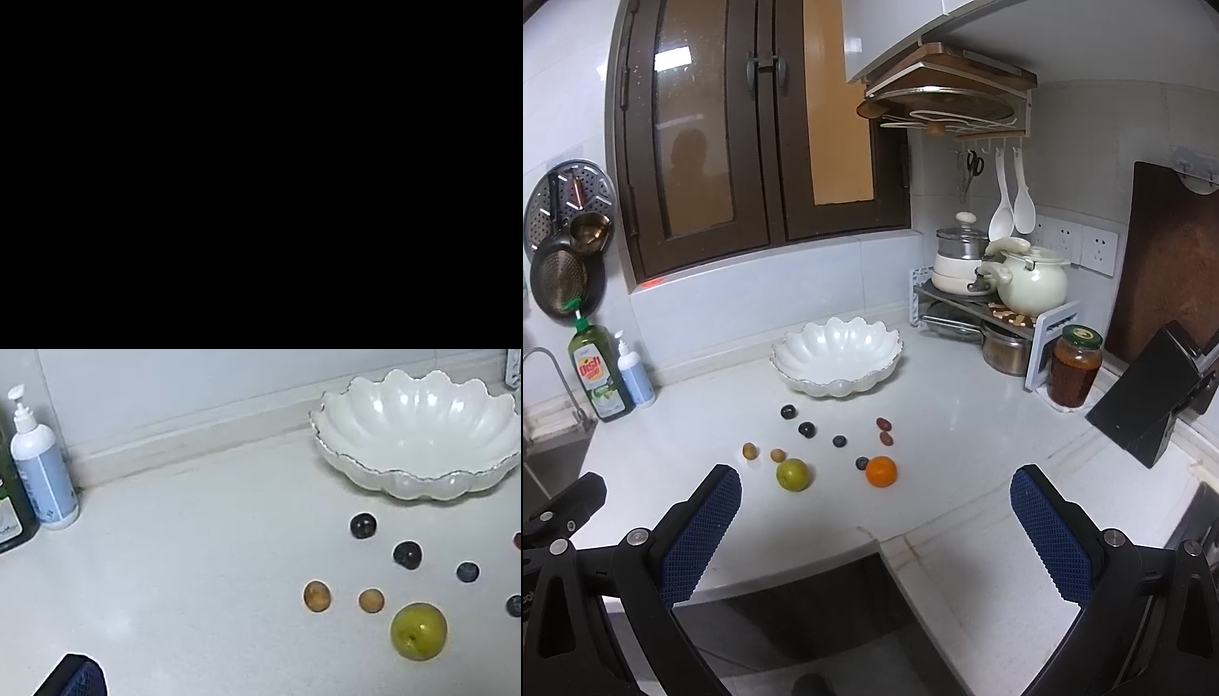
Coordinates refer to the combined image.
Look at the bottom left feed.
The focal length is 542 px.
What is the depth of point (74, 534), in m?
0.62
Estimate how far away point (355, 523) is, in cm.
58.4
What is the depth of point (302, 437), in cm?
78.5
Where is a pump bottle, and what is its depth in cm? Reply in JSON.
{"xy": [42, 471], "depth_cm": 58.6}
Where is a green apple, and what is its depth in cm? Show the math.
Location: (419, 631)
Endpoints: (389, 632), (447, 632)
Apparent size = 447 - 389 = 58 px
Actual size: about 4.9 cm
Distance from the camera = focal length * actual size / apparent size = 542 * 4.9 / 58 = 45.8 cm
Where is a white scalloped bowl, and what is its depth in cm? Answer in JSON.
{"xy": [420, 436], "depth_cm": 75.2}
